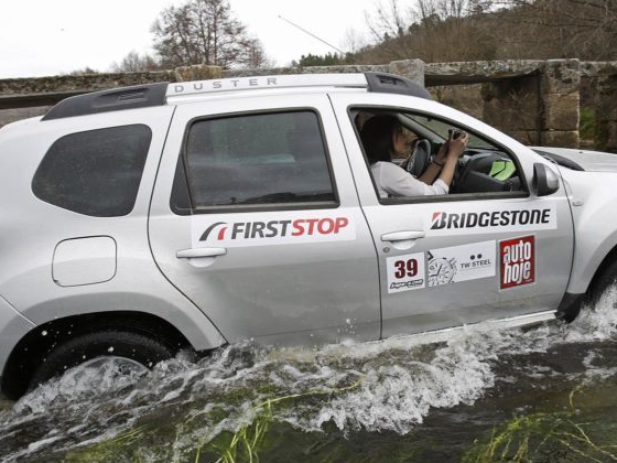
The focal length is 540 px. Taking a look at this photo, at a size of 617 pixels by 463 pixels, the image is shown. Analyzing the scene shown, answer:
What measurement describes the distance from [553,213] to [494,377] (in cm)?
100

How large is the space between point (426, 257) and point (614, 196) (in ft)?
4.18

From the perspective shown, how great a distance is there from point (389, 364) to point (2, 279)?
197 cm

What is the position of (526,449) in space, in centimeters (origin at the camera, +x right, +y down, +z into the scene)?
(98, 97, 236)

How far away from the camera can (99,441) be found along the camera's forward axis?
2783 mm

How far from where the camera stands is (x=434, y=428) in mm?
2625

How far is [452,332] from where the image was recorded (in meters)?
3.04

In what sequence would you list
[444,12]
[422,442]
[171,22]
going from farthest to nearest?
[171,22], [444,12], [422,442]

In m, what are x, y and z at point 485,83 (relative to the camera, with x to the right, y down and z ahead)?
(3.33, -2.79, 9.71)

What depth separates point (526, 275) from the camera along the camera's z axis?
3.02 metres

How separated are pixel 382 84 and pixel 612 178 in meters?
1.55

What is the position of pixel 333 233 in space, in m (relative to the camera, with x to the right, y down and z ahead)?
(0.14, 0.01, 2.81)

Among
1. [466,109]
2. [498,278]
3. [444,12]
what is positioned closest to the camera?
[498,278]

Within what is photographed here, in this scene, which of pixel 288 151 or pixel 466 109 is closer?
pixel 288 151

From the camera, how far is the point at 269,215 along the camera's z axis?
280cm

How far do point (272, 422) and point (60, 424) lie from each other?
3.41 feet

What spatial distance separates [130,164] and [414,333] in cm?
175

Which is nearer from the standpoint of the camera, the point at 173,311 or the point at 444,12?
the point at 173,311

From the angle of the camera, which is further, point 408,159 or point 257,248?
point 408,159

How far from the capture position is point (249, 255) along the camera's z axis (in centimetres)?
276

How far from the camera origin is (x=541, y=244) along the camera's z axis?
3003 mm

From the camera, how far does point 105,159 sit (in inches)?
112

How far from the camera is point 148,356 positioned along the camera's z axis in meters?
2.82
